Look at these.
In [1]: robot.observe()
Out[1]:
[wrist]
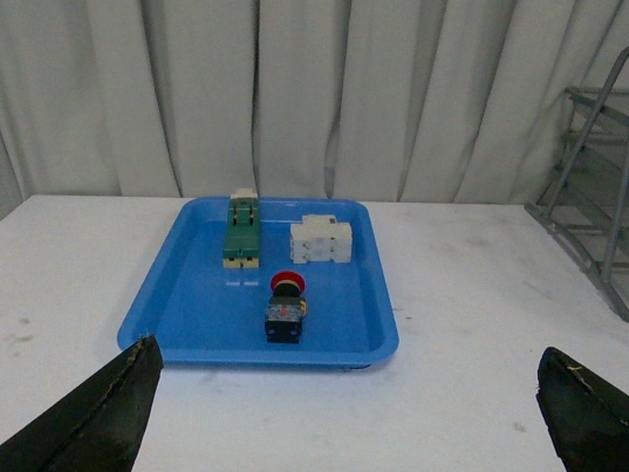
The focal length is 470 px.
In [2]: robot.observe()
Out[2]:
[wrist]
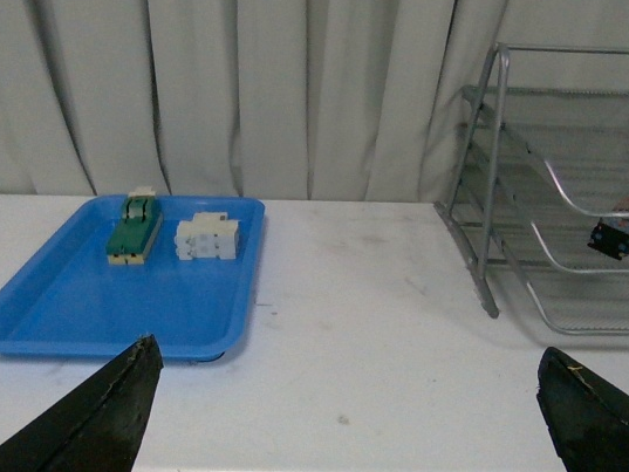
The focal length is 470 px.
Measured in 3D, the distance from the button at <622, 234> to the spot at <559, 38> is 11.5 in.
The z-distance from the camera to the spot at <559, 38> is 24.2 in.
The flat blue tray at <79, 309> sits 19.9 in from the camera.
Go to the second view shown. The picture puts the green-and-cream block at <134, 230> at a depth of 23.7 in.
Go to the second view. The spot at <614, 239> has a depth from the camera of 19.0 in.
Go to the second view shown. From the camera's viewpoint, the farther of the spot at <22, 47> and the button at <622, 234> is the spot at <22, 47>.
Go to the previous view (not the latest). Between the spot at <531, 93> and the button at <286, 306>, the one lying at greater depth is the spot at <531, 93>.
